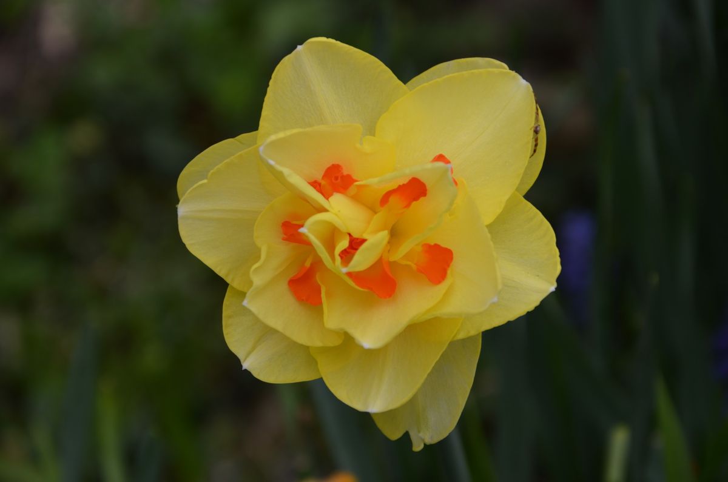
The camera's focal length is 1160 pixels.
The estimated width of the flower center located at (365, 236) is 41 millimetres.
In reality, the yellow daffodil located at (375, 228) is 89 millimetres wide.
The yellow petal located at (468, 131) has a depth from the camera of 272 millimetres.
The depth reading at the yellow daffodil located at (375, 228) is 266 millimetres.
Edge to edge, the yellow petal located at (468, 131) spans 34 millimetres.
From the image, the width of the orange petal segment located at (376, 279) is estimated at 12 millimetres.
